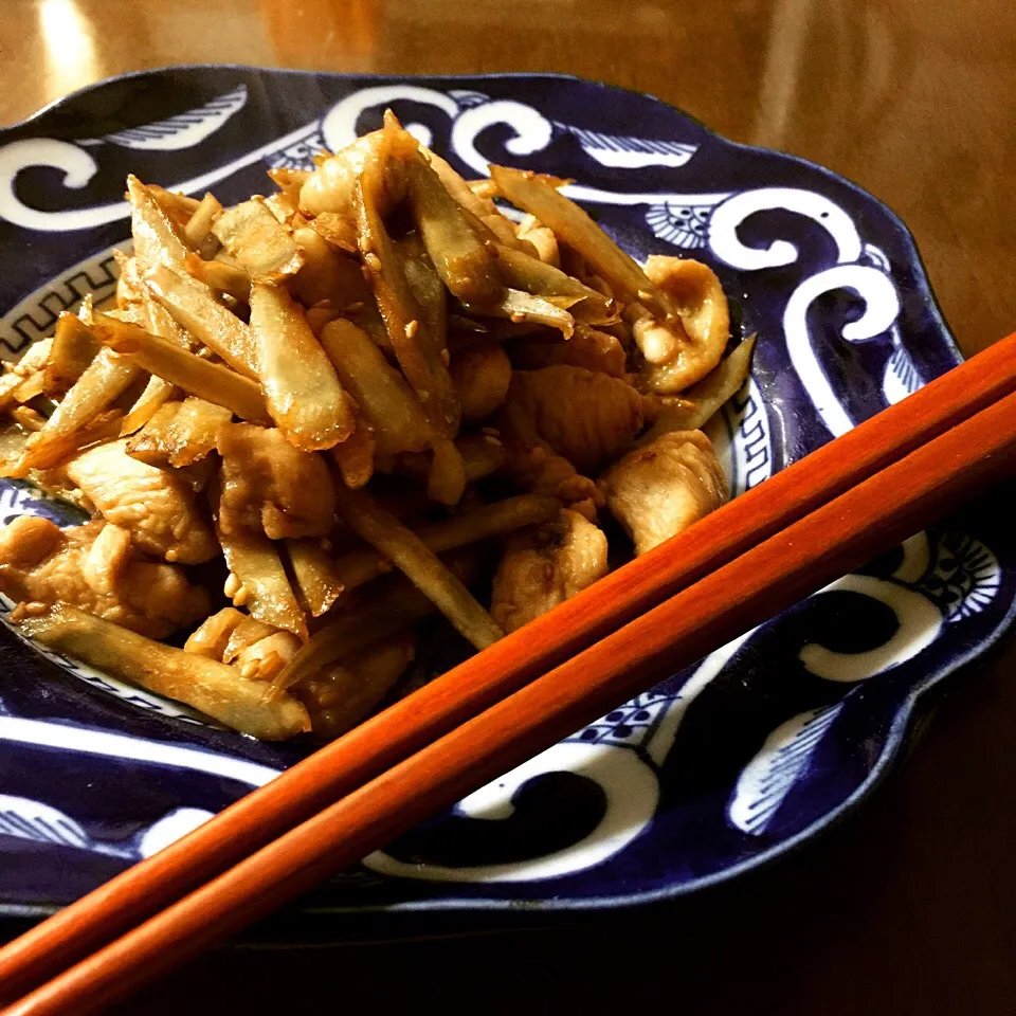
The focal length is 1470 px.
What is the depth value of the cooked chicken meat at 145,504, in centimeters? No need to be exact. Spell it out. twenty-nine centimetres
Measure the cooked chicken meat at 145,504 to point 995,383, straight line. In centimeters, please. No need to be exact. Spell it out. sixteen centimetres
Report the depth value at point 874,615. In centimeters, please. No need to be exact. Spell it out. twenty-eight centimetres
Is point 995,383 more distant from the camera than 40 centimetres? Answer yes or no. no
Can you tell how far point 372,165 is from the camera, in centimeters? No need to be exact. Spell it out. thirty centimetres
